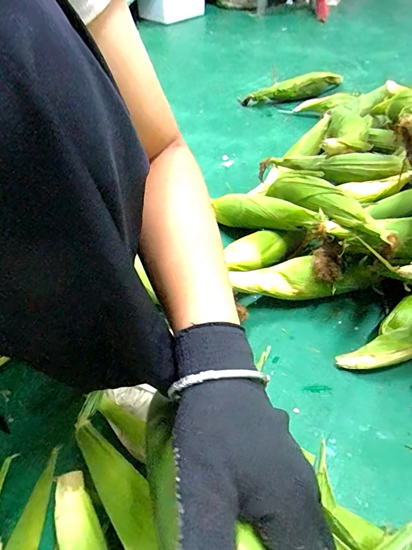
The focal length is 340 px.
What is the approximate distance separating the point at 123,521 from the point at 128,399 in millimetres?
134

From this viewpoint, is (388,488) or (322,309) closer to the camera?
(388,488)

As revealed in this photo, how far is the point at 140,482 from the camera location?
12.17 inches

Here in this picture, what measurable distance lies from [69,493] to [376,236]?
19.51 inches

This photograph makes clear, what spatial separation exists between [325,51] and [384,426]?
150.9cm

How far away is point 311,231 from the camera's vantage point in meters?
0.553

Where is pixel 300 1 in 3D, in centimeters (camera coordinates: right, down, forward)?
(56.7, -163.6, 203.3)

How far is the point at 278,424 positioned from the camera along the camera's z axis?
193mm

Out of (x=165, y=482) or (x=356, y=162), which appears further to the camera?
(x=356, y=162)

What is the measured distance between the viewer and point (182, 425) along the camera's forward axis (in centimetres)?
18.5

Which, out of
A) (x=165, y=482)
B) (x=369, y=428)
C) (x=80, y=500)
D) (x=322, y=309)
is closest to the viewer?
(x=165, y=482)

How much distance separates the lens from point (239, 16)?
1615 mm

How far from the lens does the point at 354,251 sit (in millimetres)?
559

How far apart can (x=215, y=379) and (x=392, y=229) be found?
40.5 centimetres

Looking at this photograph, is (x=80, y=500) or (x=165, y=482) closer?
(x=165, y=482)

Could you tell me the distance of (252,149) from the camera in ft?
3.160

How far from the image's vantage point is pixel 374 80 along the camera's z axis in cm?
184.0

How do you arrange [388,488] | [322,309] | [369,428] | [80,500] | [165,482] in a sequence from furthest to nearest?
[322,309] > [369,428] > [388,488] > [80,500] > [165,482]

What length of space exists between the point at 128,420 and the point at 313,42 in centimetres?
175.2

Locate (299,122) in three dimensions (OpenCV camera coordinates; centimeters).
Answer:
(26.8, -43.9, 97.6)

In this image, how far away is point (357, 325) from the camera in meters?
0.556

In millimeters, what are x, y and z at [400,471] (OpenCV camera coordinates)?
(241, 243, 421)

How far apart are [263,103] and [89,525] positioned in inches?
44.21
